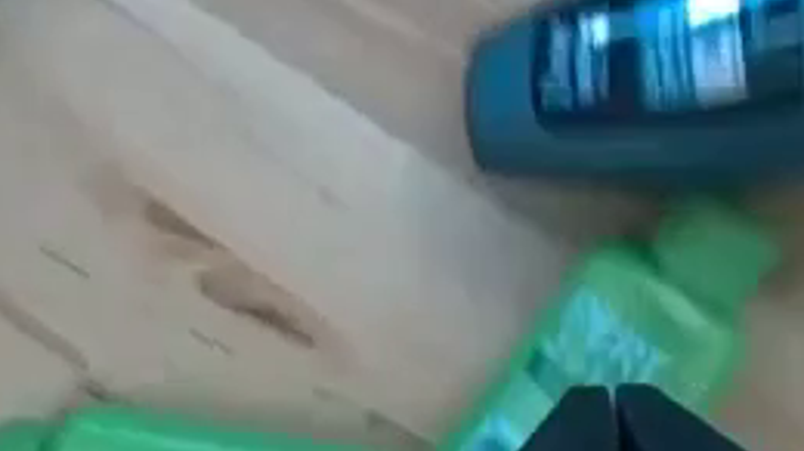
Holding the camera still, in which sideways direction must the cap at 712,248 be moved to be centred in the image?
=> left
Is the cap at 712,248 less wide than 0.4in?
=> no
